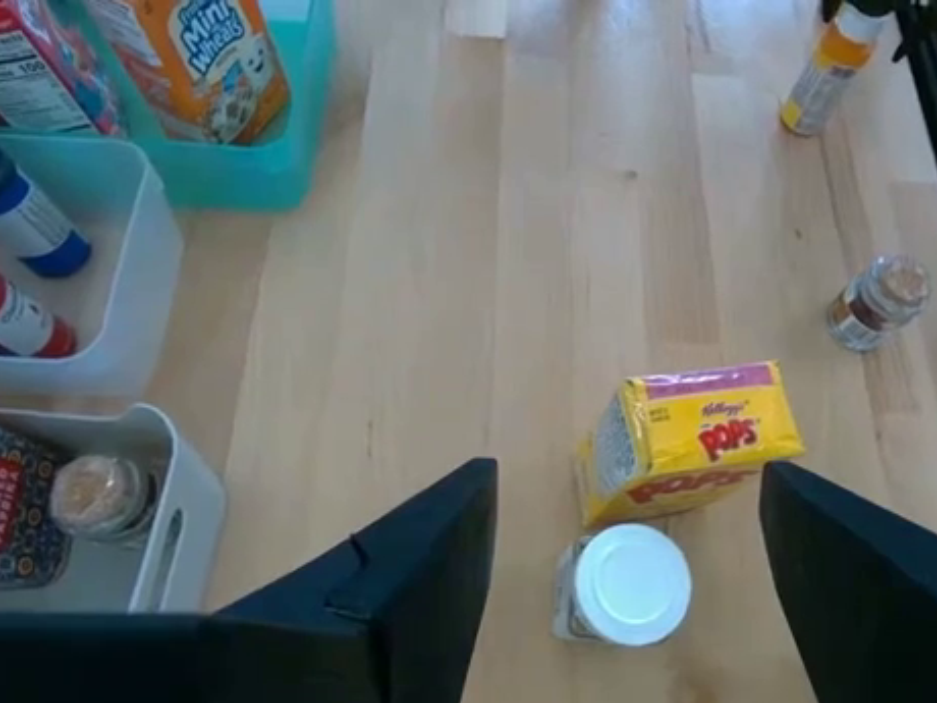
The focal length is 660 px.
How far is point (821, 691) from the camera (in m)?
0.086
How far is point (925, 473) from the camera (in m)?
0.399
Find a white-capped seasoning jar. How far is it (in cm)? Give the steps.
Location: (634, 583)
Edges: (618, 644), (631, 524)
Span in the image = √((631 - 618)² + (644 - 524)²) = 121 px
Physical span ≈ 4.4 cm
Depth = focal length × physical span / span in the image = 660 × 4.4 / 121 = 24.0 cm
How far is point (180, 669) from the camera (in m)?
0.036
